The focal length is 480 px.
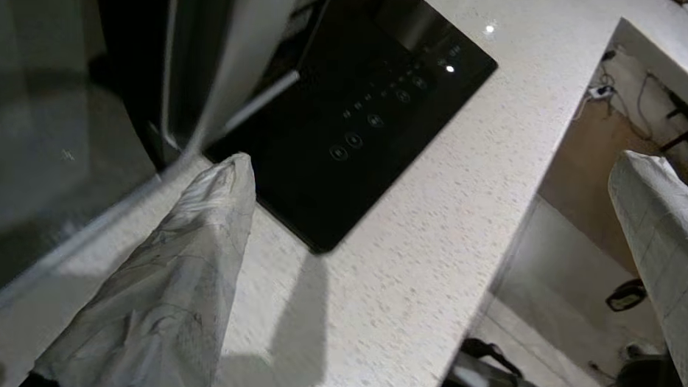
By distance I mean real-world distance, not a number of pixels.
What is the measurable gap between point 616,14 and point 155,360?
2.644 feet

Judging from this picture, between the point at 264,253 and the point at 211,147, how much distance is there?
0.247 ft

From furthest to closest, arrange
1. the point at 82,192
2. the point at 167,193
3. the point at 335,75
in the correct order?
1. the point at 335,75
2. the point at 167,193
3. the point at 82,192

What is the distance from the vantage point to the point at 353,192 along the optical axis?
0.328 m

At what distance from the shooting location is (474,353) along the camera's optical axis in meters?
1.019

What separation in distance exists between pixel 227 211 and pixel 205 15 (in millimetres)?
81

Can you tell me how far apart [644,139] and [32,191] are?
7.729ft

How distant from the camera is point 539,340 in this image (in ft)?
4.257

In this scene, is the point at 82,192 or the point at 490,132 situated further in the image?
the point at 490,132

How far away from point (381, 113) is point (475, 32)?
0.200 m

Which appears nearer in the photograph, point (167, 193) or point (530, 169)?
point (167, 193)

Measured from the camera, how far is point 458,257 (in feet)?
1.107

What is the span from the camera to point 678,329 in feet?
0.276

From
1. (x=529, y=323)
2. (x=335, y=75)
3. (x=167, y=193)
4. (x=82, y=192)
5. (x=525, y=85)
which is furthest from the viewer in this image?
(x=529, y=323)

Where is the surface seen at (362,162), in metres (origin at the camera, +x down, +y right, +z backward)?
(-0.022, 0.014, -0.343)

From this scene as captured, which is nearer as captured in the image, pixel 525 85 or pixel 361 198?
pixel 361 198

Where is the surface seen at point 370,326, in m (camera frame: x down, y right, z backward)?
(0.080, 0.016, -0.288)

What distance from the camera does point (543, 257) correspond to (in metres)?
1.459

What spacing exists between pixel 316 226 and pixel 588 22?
0.541 metres

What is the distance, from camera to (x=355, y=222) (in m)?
0.317

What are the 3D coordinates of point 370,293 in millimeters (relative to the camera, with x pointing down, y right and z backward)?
(62, 17, -299)

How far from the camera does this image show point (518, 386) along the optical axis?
37.24 inches

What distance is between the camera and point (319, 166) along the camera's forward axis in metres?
0.329
